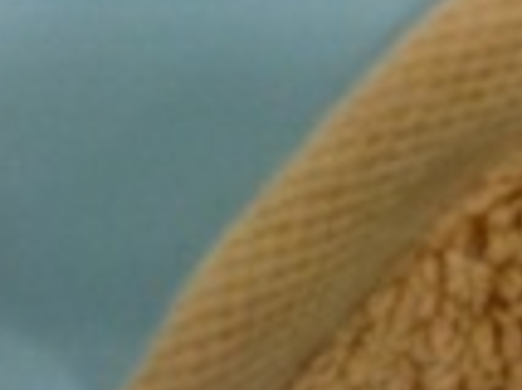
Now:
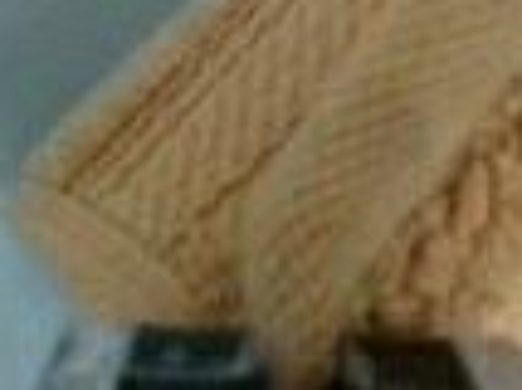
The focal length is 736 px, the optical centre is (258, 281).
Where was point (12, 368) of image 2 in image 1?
out of view
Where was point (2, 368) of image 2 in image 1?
out of view
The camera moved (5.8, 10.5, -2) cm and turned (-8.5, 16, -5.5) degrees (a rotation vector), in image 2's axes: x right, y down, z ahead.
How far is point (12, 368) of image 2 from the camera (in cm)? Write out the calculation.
In image 1: out of view, so can't triangulate
Depth ≈ 17.9 cm
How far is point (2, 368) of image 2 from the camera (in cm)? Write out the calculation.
In image 1: out of view, so can't triangulate
Depth ≈ 17.8 cm
